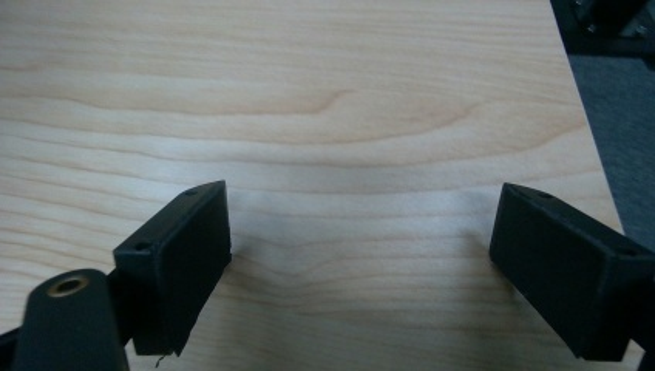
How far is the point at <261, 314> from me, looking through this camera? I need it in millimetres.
94 mm
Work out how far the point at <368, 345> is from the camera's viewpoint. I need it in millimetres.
90 mm
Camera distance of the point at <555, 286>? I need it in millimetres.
69 mm
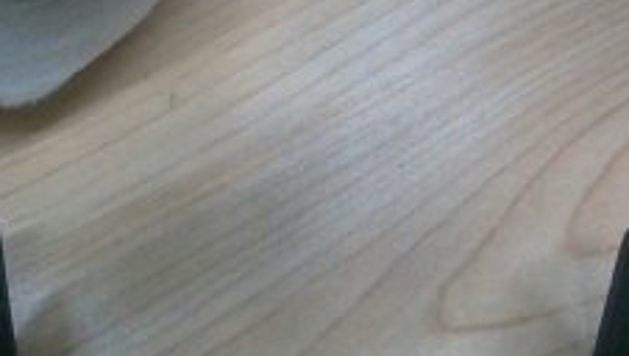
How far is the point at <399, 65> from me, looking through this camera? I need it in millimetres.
126 mm
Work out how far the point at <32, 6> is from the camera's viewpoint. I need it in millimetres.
76 mm
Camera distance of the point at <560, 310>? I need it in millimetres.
104 mm
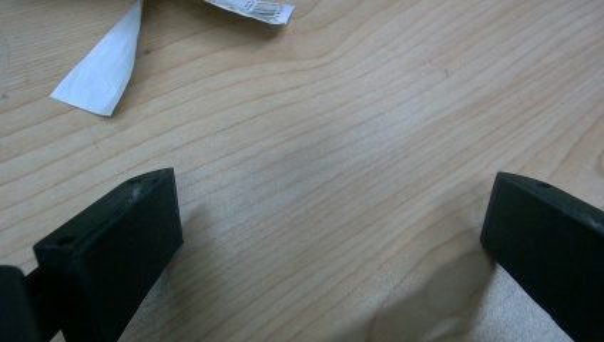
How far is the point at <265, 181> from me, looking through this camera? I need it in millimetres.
105 mm
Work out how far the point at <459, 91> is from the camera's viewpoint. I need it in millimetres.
120 mm
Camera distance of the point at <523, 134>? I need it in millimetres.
112 mm
